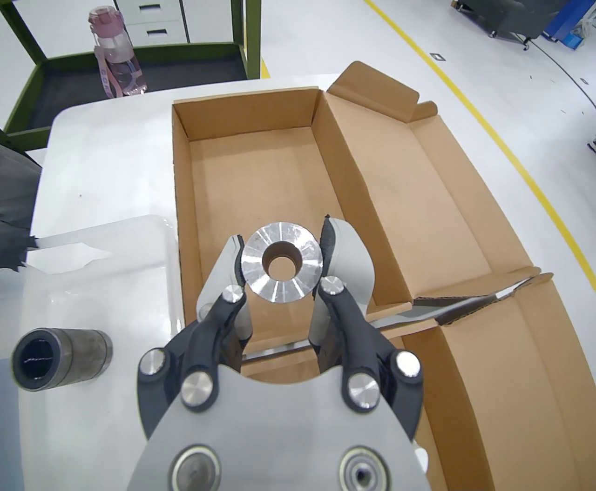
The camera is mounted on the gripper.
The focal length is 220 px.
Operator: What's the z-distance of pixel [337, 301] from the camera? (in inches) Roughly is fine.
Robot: 3 inches
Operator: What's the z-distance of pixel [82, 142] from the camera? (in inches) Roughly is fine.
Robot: 13 inches
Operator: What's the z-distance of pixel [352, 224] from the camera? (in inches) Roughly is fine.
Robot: 12 inches
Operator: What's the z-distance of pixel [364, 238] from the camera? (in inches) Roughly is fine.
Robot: 11 inches
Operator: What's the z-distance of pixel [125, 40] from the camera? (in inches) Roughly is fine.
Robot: 21 inches
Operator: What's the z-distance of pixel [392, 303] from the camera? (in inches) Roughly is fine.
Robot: 9 inches
